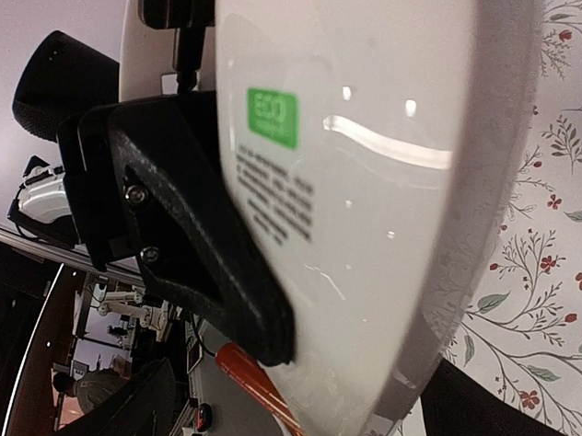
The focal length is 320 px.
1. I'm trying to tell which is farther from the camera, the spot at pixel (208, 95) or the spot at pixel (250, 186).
the spot at pixel (208, 95)
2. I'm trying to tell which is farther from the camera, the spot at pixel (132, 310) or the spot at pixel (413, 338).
the spot at pixel (132, 310)
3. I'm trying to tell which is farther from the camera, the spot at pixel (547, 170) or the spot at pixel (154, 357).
the spot at pixel (154, 357)
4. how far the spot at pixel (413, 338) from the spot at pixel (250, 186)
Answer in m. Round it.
0.03 m
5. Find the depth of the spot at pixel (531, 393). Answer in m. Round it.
0.16 m
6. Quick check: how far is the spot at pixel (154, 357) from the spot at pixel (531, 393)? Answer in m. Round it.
4.05 m
